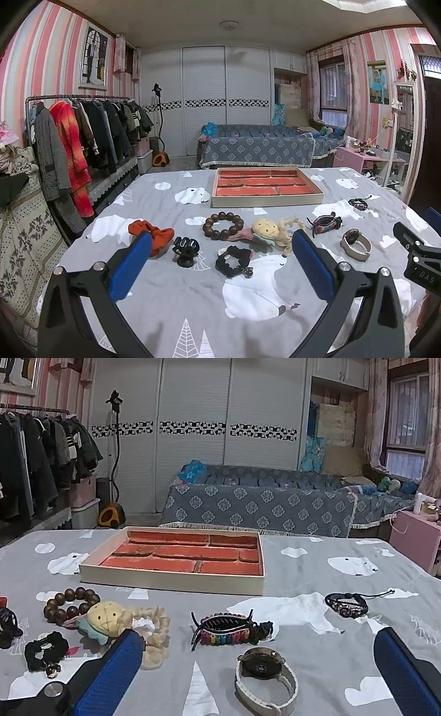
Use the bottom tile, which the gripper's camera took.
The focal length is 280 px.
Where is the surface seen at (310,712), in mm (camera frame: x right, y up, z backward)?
(81, -167, -218)

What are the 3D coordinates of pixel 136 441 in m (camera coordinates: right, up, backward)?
(-1.165, 1.295, -3.564)

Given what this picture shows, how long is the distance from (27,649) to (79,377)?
3900 millimetres

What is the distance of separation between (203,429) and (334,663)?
365.2 cm

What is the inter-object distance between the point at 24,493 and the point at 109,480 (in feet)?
6.14

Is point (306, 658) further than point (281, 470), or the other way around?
point (281, 470)

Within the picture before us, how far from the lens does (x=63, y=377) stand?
2.57 meters

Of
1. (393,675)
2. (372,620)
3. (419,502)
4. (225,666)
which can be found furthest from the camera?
(419,502)

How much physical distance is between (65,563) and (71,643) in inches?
10.75

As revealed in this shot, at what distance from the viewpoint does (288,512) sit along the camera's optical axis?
183.0 cm

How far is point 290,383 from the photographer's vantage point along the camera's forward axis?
334.1 centimetres

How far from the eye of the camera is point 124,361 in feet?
10.40

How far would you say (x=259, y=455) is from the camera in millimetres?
3677

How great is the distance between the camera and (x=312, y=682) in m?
0.26

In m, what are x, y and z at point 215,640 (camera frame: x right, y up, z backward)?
(-0.008, -0.124, -0.324)

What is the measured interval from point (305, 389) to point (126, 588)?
382.2 centimetres

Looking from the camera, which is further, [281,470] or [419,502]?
[281,470]

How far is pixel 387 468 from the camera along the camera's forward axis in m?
3.26

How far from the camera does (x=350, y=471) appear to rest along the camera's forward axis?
3616mm

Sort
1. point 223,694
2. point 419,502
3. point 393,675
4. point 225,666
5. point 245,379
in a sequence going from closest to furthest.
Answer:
point 393,675 < point 223,694 < point 225,666 < point 419,502 < point 245,379

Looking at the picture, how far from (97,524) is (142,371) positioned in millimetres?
2124

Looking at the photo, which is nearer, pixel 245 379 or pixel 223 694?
pixel 223 694

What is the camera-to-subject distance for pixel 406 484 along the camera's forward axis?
2.57 m
